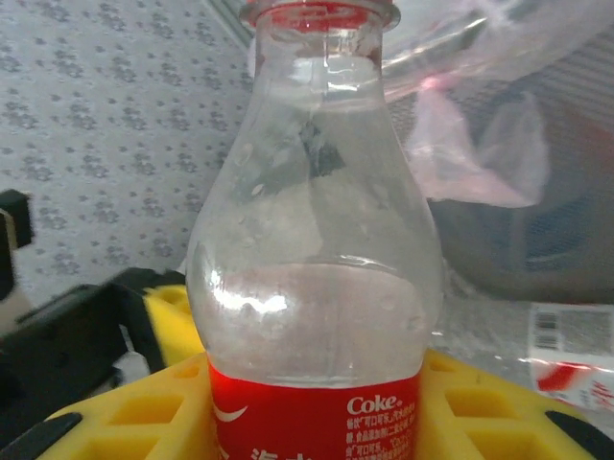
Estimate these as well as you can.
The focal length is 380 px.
<question>Of point (418, 386) and point (107, 17), which lies nearer to the camera?</question>
<answer>point (418, 386)</answer>
<question>Can you tell me whether point (312, 13) or point (119, 321) is closer to the camera?</question>
<answer>point (312, 13)</answer>
<question>Tell me if point (507, 360) is nearer to the camera than 64 centimetres. True or false?</question>
<answer>true</answer>
<question>Does point (51, 65) lie beyond 100 centimetres of the camera? True or false?</question>
<answer>false</answer>
